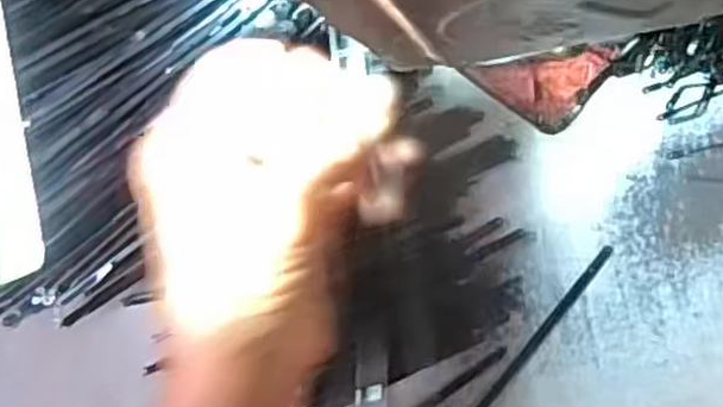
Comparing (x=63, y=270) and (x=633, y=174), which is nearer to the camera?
(x=633, y=174)

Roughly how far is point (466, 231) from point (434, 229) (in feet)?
0.047

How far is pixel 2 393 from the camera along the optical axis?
1.341 feet

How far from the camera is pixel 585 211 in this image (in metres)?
0.342

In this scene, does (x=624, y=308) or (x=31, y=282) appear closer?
(x=624, y=308)

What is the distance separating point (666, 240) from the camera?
336 millimetres

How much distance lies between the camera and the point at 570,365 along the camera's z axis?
346 mm

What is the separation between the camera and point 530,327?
1.148 ft

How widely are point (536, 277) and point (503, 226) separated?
0.089 feet

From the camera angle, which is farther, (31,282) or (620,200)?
(31,282)

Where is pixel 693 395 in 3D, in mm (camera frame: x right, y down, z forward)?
(143, 83, 334)

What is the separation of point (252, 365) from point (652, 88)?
8.00 inches

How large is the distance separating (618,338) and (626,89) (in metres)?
0.108

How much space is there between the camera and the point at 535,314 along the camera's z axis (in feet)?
1.146

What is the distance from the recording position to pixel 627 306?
1.114 ft

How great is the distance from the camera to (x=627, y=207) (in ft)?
1.110

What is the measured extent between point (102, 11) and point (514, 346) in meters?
0.228

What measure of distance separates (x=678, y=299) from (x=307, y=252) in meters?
0.178

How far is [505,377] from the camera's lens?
35.2 cm

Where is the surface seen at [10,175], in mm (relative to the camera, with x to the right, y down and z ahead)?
(-72, -6, 175)

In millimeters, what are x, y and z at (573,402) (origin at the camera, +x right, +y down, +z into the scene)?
(93, 87, 346)
